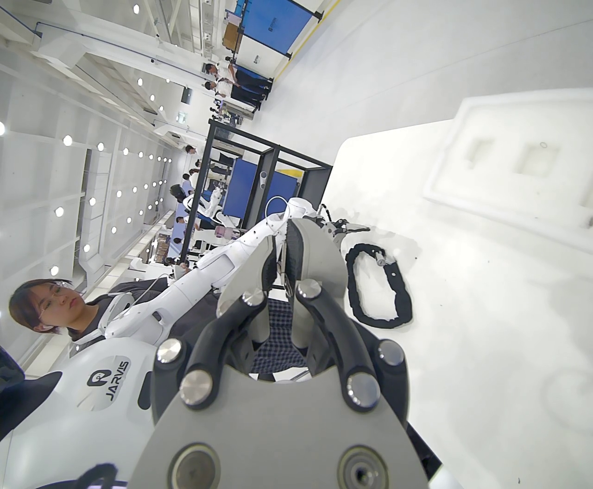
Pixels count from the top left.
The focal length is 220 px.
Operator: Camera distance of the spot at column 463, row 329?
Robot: Close to 0.37 m.
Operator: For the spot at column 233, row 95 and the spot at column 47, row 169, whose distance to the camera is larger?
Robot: The more distant is the spot at column 233, row 95.
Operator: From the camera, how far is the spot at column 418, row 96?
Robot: Roughly 1.39 m.
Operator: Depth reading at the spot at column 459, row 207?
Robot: Depth: 0.37 m.
